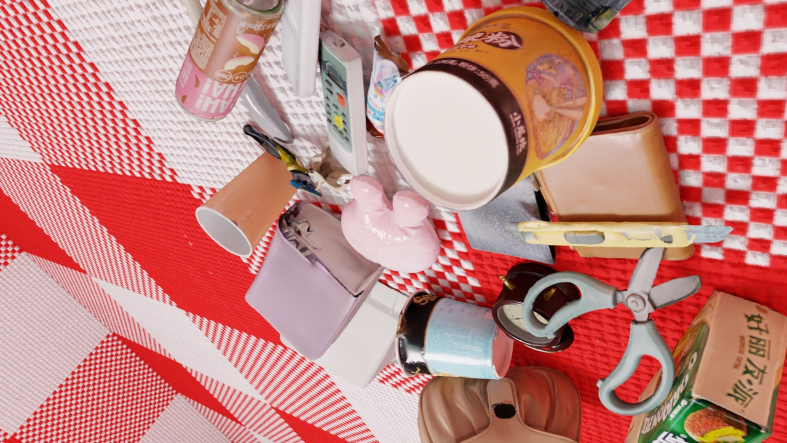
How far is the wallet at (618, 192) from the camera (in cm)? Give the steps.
Edges: (555, 220), (665, 145)
Real span ≈ 10.7 cm
Span in pixels = √((665 − 555)² + (220 − 145)²) = 133 px
Focal length ≈ 560 px
Distance = focal length × real span / span in pixels = 560 × 10.7 / 133 = 45.1 cm
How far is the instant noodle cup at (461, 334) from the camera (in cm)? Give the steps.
Edges: (395, 340), (513, 340)
Real span ≈ 14.5 cm
Span in pixels = 513 − 395 = 118 px
Distance = focal length × real span / span in pixels = 560 × 14.5 / 118 = 68.8 cm
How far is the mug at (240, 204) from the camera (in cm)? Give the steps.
Edges: (212, 240), (291, 174)
Real span ≈ 12.1 cm
Span in pixels = √((291 − 212)² + (240 − 174)²) = 103 px
Distance = focal length × real span / span in pixels = 560 × 12.1 / 103 = 65.8 cm
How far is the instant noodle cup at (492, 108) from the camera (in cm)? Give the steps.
Edges: (394, 164), (591, 47)
Real span ≈ 15.6 cm
Span in pixels = √((591 − 394)² + (164 − 47)²) = 229 px
Distance = focal length × real span / span in pixels = 560 × 15.6 / 229 = 38.1 cm
